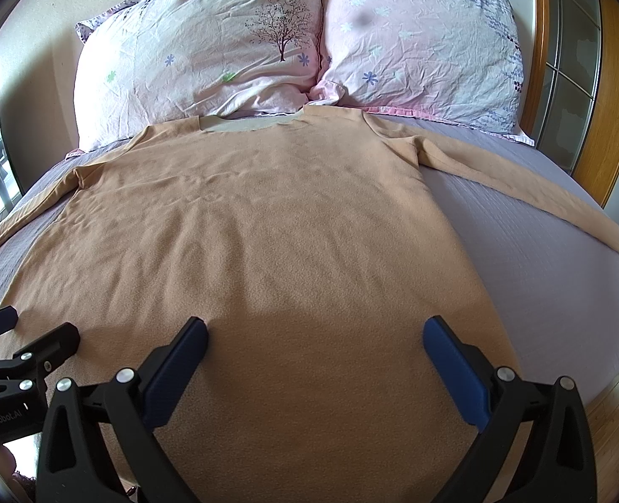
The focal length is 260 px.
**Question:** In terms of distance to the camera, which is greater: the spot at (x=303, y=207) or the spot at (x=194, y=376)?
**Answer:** the spot at (x=303, y=207)

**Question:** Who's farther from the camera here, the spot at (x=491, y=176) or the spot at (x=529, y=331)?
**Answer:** the spot at (x=491, y=176)

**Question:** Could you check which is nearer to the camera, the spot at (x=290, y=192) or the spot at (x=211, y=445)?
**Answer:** the spot at (x=211, y=445)

